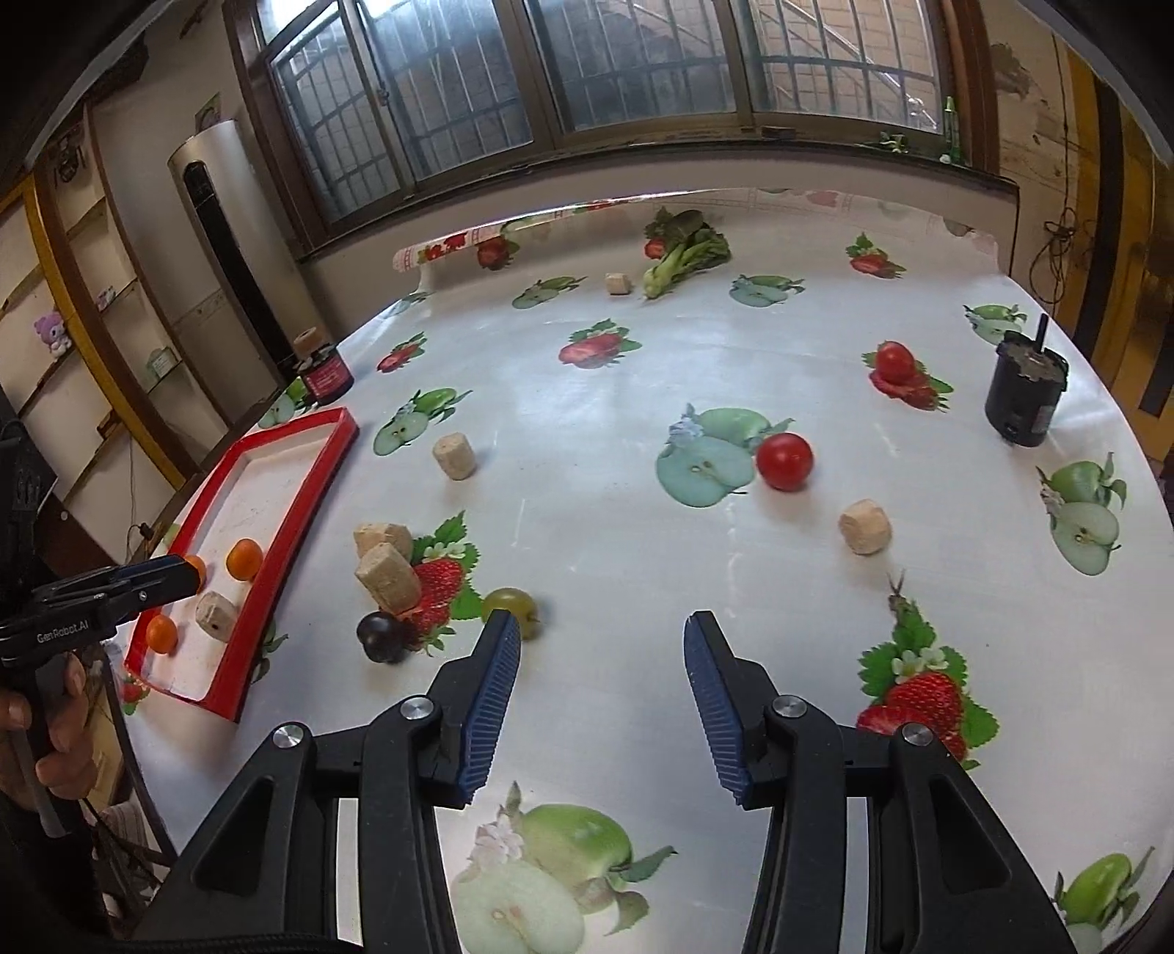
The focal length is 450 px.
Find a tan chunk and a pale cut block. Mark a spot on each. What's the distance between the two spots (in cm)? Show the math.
Tan chunk: pixel (389, 577), depth: about 22.8 cm
Pale cut block: pixel (454, 455), depth: about 29.1 cm
Difference in the image plane: about 7.6 cm
Depth difference = 29.1 - 22.8 = 6.3 cm
Distance = sqrt(difference in the image plane^2 + depth difference^2) = sqrt(7.6^2 + 6.3^2) = 9.9 cm
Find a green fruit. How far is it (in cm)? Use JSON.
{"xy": [572, 842], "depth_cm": 14.6}
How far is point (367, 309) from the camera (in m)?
1.798
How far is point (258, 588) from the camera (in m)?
0.247
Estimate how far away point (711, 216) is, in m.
0.474
